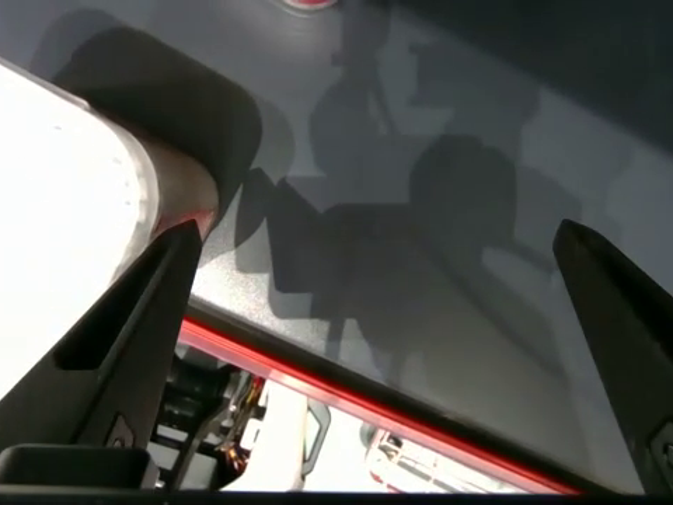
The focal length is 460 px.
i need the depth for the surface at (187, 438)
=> 85.3cm
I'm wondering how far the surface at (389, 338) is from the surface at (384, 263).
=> 3.8cm
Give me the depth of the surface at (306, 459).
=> 99.8cm
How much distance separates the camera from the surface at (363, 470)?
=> 113.4cm
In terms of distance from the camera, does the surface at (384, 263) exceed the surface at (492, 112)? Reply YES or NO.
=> YES
